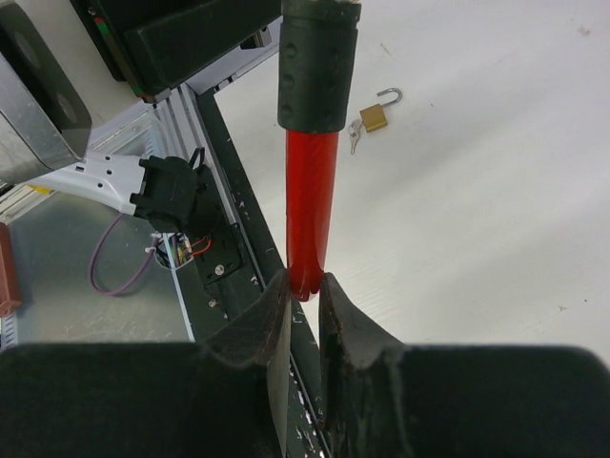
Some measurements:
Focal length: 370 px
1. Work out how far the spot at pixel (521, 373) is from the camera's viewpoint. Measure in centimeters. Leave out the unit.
3.3
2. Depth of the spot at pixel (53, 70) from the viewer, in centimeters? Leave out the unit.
12.0
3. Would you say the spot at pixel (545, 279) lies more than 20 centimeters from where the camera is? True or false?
true
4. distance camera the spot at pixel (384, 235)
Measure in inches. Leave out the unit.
19.1
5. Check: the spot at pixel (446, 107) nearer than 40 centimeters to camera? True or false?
false
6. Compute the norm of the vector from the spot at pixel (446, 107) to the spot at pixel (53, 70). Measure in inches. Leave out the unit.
19.3
